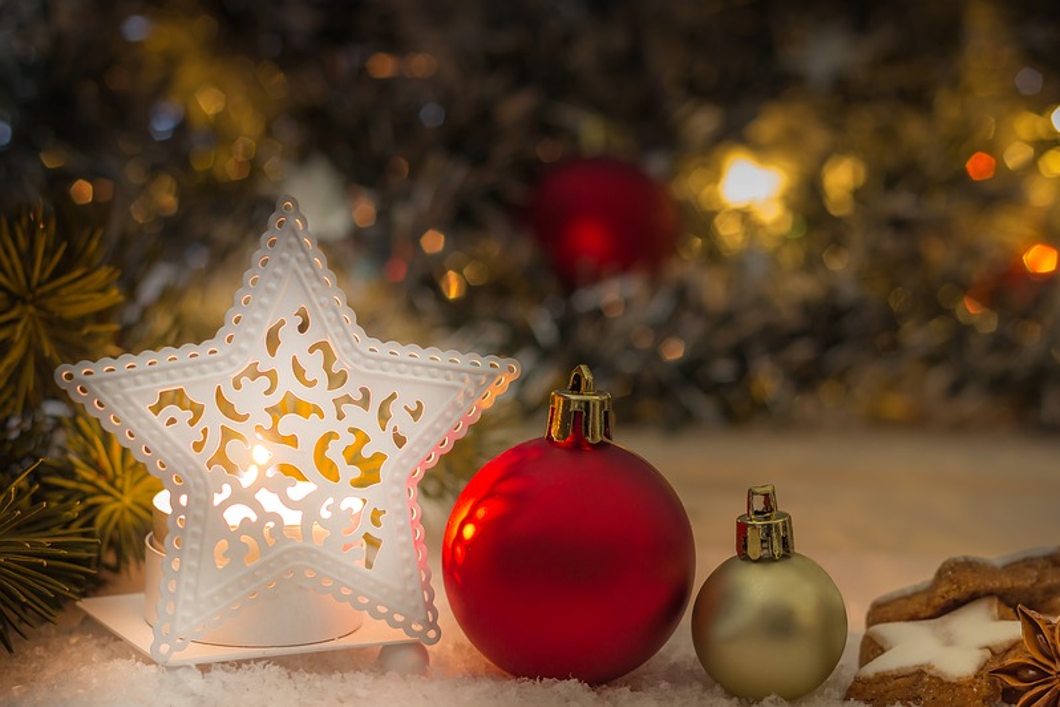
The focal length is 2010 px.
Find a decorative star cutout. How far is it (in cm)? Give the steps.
Location: (288, 444)
Edge pixels: (288, 580), (292, 201)
Size in pixels = sqrt((292 - 288)^2 + (580 - 201)^2) = 379 px
Actual size: about 8.9 cm
Distance from the camera = focal length * actual size / size in pixels = 2010 * 8.9 / 379 = 47.2 cm
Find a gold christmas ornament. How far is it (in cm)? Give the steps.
Location: (768, 610)
Edge pixels: (760, 488), (773, 693)
Size in pixels = sqrt((773 - 760)^2 + (693 - 488)^2) = 205 px
Actual size: about 4.7 cm
Distance from the camera = focal length * actual size / size in pixels = 2010 * 4.7 / 205 = 46.1 cm
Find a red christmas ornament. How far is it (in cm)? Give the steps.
Location: (570, 549)
Edge pixels: (559, 677), (583, 366)
Size in pixels = sqrt((583 - 559)^2 + (677 - 366)^2) = 312 px
Actual size: about 7.1 cm
Distance from the camera = focal length * actual size / size in pixels = 2010 * 7.1 / 312 = 45.7 cm
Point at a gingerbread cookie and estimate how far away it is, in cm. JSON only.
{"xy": [983, 581], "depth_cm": 47.9}
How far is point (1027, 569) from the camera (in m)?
0.482
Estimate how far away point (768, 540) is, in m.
0.464
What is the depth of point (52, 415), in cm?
51.5
